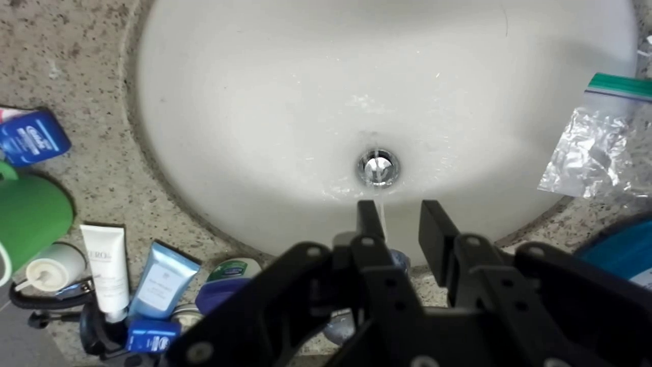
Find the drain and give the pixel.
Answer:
(378, 168)

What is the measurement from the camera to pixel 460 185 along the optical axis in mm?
395

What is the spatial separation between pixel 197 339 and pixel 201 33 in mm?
292

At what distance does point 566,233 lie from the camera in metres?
0.341

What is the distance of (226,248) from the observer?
0.377 metres

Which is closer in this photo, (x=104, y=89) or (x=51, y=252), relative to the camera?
(x=104, y=89)

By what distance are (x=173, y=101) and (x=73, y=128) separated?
0.294 feet

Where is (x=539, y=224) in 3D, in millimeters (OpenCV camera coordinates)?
(194, 37, 344)

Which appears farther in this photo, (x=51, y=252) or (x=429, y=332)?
(x=51, y=252)

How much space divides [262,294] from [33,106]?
13.52 inches

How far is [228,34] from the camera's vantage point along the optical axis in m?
0.321

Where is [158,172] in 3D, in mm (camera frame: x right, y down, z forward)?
(-162, -12, 355)

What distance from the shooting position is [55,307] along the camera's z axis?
42.5 centimetres

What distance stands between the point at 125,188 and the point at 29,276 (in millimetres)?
154

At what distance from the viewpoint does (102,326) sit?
0.397m

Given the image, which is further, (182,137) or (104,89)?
(182,137)

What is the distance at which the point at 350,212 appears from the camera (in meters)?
0.416

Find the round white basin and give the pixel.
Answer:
[284, 102]

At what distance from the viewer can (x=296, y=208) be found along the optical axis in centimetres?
41.3
